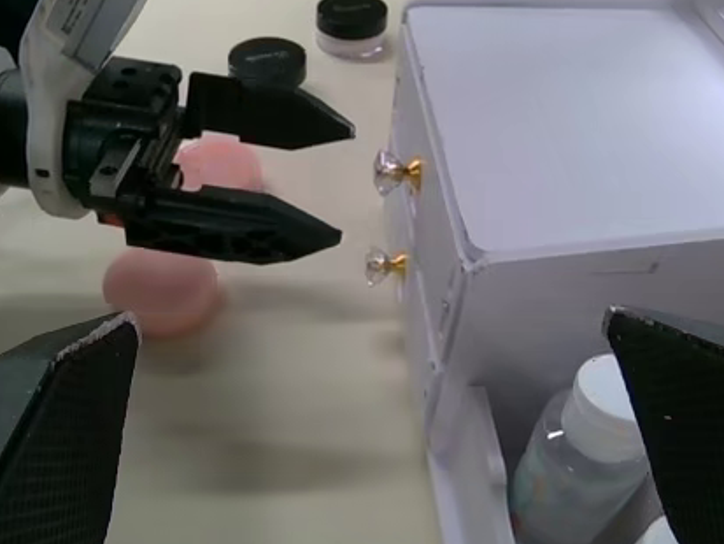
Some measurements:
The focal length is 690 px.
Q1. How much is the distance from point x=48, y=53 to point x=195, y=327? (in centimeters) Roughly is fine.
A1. 15

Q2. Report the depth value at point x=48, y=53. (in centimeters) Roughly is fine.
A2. 23

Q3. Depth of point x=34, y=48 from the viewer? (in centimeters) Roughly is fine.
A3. 23

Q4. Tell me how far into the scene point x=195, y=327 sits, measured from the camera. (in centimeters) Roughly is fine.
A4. 34

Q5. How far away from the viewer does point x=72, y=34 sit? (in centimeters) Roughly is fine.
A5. 23

